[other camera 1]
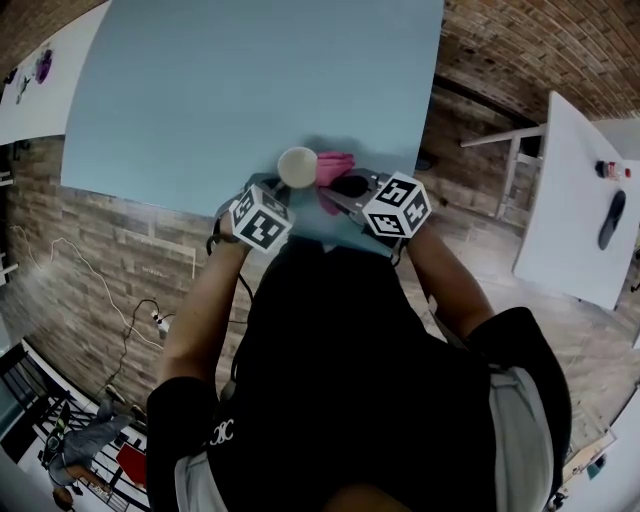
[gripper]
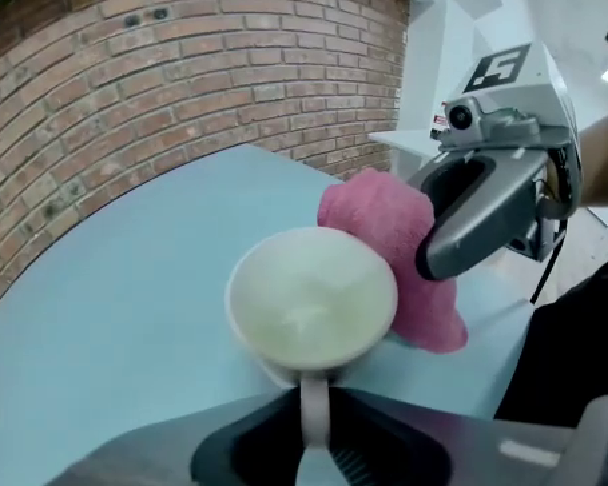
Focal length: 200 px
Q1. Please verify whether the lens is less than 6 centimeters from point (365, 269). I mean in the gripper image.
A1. No.

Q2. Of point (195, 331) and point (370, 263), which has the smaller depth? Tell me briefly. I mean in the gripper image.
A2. Between point (195, 331) and point (370, 263), the one closer to the camera is point (370, 263).

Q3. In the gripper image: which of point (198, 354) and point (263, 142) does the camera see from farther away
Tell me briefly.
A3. Given point (198, 354) and point (263, 142), the farther one from the lens is point (263, 142).

